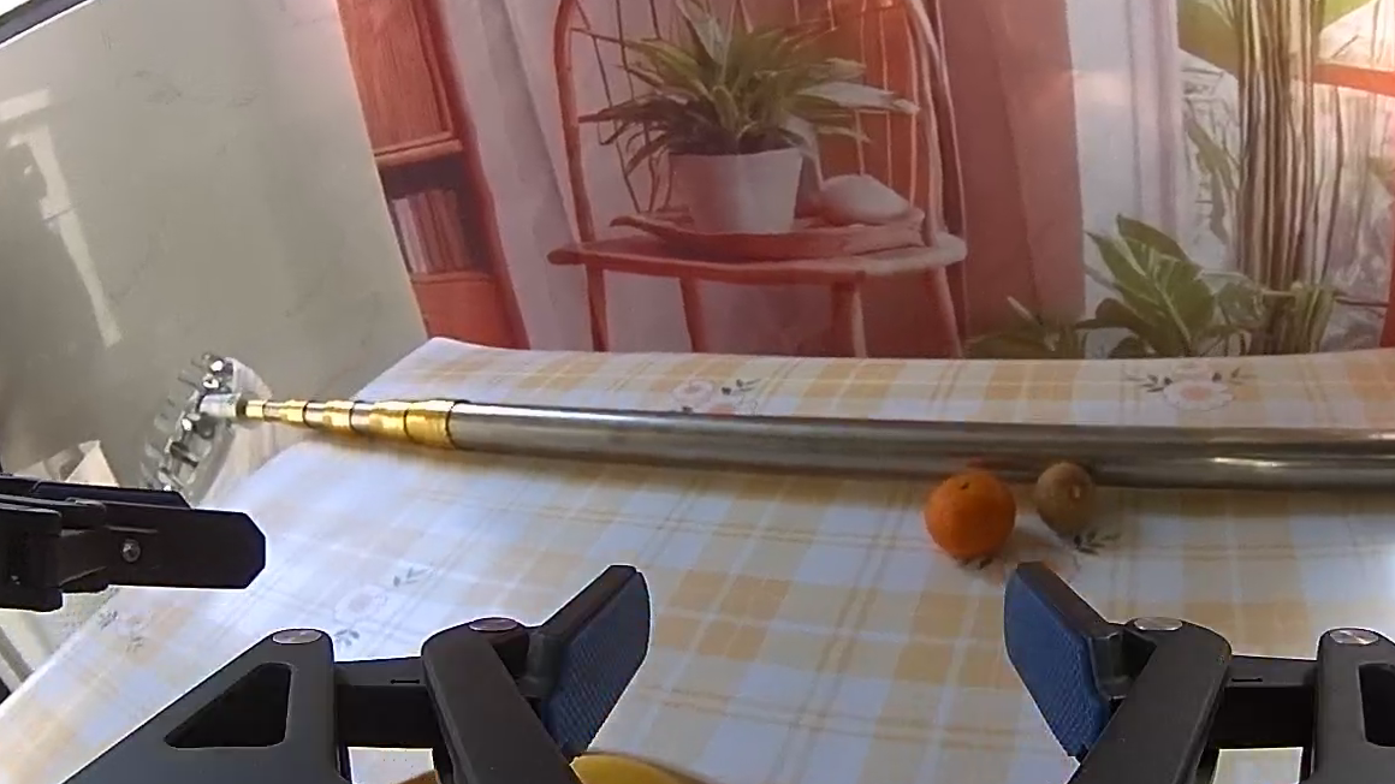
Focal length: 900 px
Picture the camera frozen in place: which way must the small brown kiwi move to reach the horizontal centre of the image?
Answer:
Left
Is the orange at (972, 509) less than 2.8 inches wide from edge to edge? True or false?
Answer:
True
